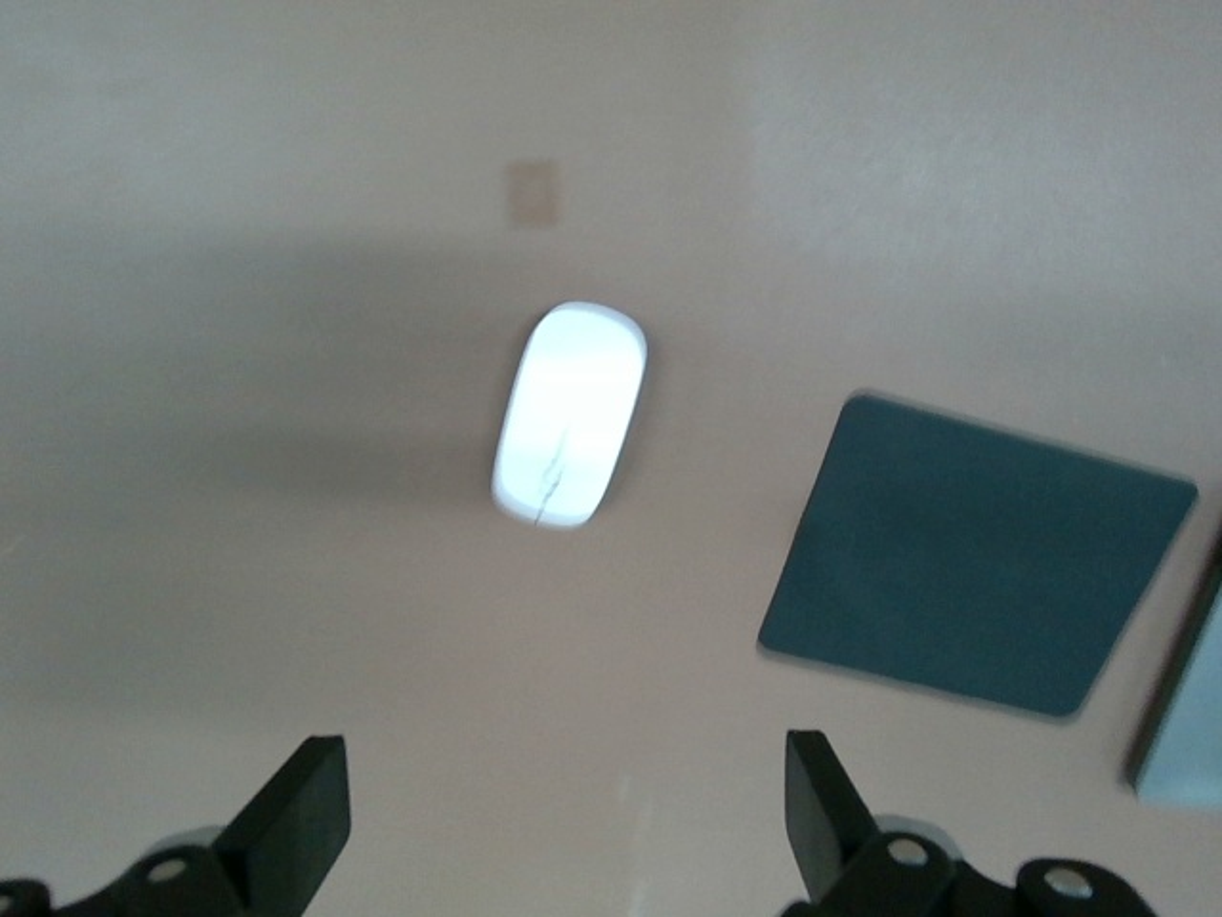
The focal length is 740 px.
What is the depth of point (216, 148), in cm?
34.4
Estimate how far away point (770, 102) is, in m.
0.339
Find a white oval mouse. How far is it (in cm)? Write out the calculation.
Pixel: (583, 362)
Edge pixels: (534, 524), (601, 306)
Apparent size = sqrt((601 - 534)**2 + (524 - 306)**2) = 228 px
Physical size ~ 12.1 cm
Distance = focal length * physical size / apparent size = 740 * 12.1 / 228 = 39.3 cm
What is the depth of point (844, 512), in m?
0.402
